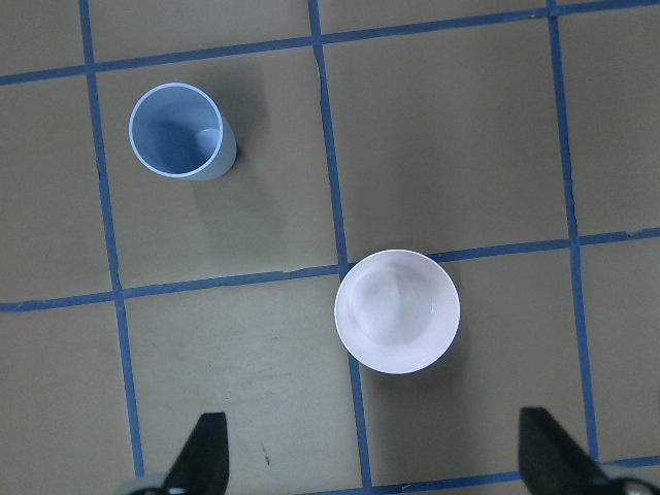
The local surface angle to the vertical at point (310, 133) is 90 deg.
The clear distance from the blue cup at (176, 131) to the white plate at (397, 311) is 0.158 m.
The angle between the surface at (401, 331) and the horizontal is 2 deg.
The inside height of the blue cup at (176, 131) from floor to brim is 0.103 m.
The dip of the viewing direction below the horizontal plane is 88 deg.
